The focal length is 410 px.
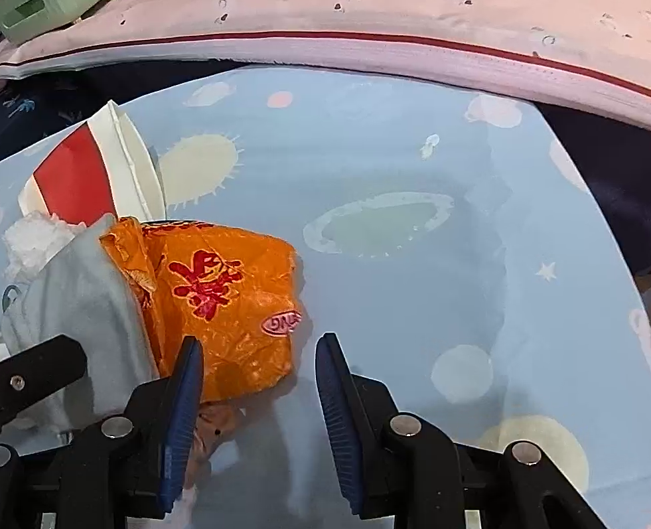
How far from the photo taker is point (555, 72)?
8.06 inches

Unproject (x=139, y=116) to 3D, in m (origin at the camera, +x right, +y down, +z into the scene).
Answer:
(-0.150, -0.122, 0.298)

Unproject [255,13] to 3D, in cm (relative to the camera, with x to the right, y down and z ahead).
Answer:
(-4.9, -19.7, 27.8)

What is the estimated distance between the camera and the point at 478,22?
0.731 feet

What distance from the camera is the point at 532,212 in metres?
0.18

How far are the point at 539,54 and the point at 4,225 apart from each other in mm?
414

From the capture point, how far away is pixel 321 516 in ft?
0.43

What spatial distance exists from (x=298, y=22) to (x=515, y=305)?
239 mm

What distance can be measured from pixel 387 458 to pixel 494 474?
2.4cm

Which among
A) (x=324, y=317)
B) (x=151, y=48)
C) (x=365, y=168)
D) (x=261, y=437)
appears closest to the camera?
(x=261, y=437)

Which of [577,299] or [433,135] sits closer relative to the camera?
[577,299]

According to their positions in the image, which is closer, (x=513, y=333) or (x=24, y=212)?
(x=513, y=333)

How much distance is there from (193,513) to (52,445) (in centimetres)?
8.7

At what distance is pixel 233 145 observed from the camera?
24.9 cm

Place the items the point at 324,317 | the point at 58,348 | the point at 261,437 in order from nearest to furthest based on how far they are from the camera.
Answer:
the point at 58,348, the point at 261,437, the point at 324,317

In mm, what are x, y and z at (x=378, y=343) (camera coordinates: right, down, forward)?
(22, 32, 165)

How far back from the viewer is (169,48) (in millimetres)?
316

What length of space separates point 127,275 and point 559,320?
173mm

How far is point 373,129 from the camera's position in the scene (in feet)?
0.77

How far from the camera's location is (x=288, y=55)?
0.912 feet

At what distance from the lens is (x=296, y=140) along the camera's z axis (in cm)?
24.0

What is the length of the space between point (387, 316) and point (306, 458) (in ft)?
0.22

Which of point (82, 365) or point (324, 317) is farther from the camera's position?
point (324, 317)
